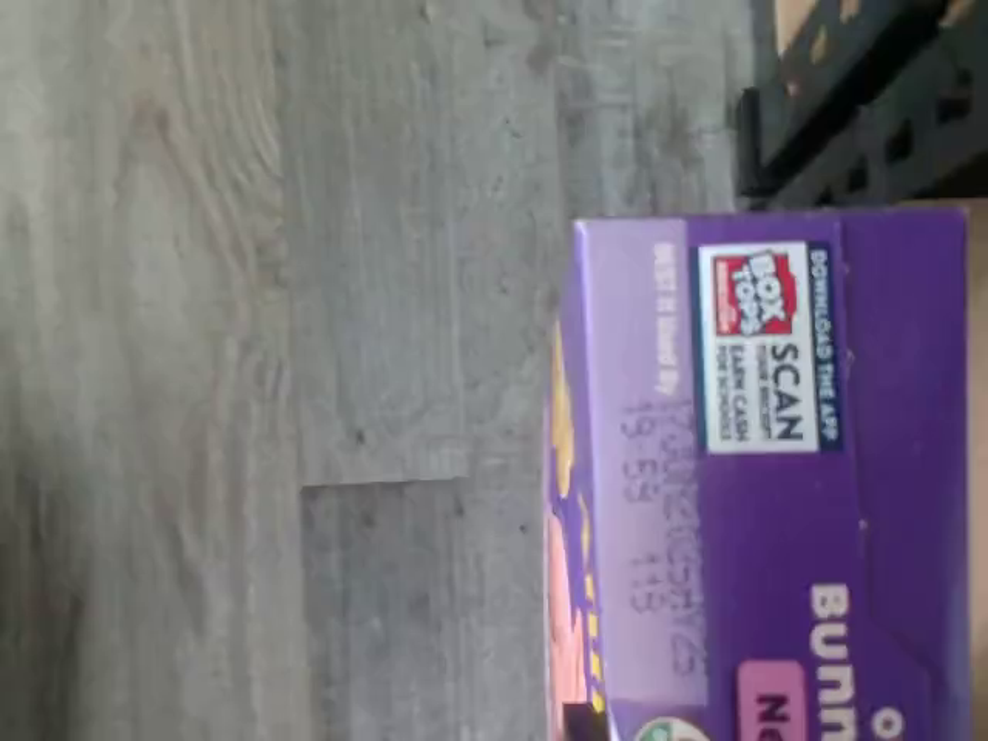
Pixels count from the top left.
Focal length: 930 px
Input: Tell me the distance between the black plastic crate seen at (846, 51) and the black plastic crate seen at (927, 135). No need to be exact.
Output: 3in
